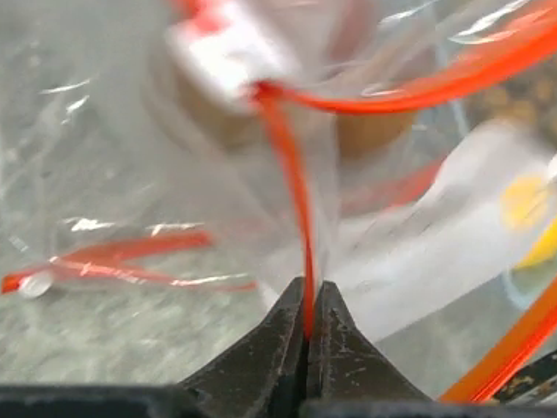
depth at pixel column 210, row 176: 0.34 m
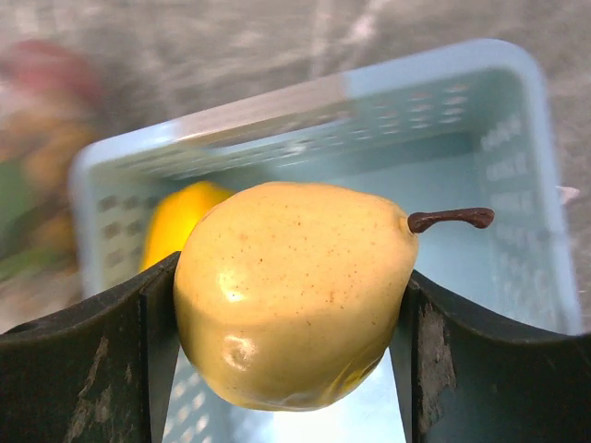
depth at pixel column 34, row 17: 0.30 m
